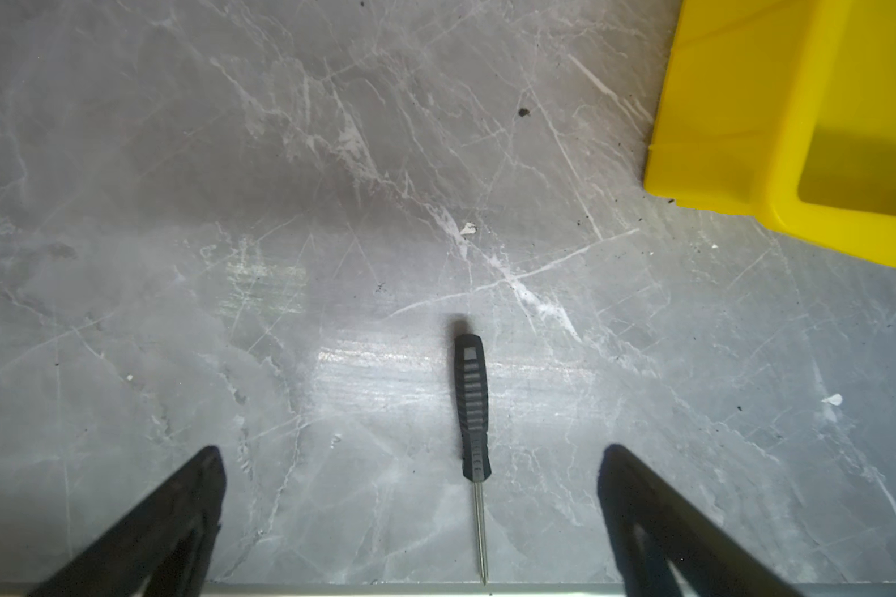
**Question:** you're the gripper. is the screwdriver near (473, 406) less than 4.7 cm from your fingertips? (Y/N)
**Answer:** N

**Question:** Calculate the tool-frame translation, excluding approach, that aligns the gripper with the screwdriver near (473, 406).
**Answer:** 2.7 cm to the right / 6.1 cm down

